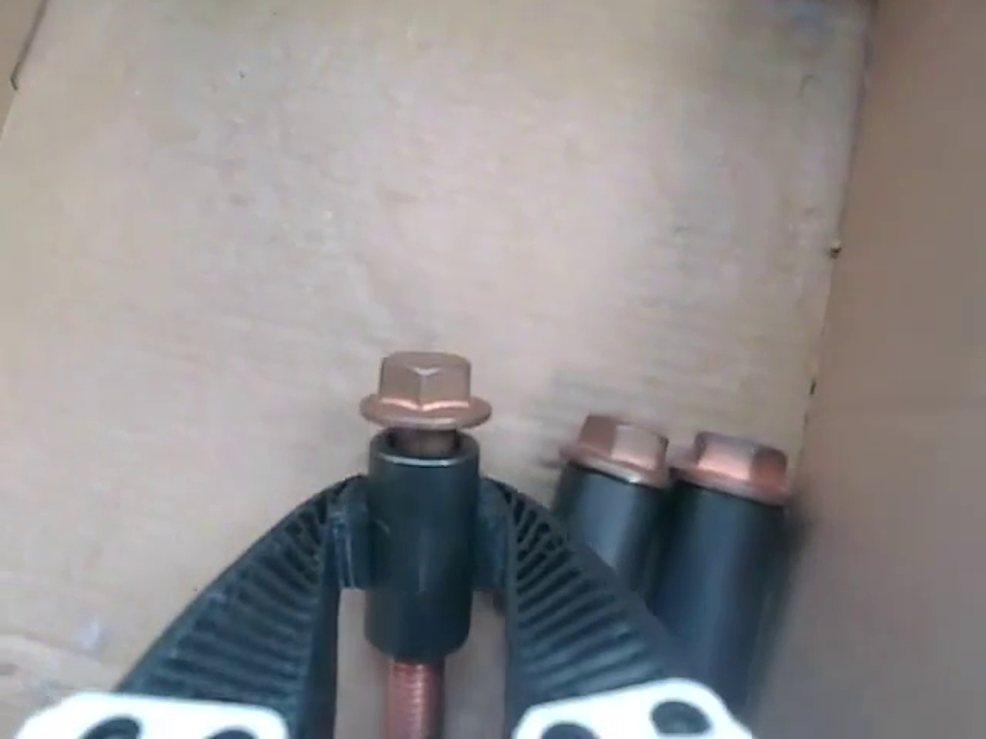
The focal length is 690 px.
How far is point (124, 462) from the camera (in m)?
0.15
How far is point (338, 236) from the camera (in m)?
0.15
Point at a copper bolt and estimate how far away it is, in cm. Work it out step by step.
Position in the image: (618, 447)
Endpoints: (579, 434), (666, 464)
Size in the image = √((666 - 579)² + (464 - 434)²) = 92 px
Physical size ≈ 1.7 cm
Distance from the camera = focal length × physical size / size in the image = 690 × 1.7 / 92 = 12.8 cm
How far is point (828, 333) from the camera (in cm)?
14.2
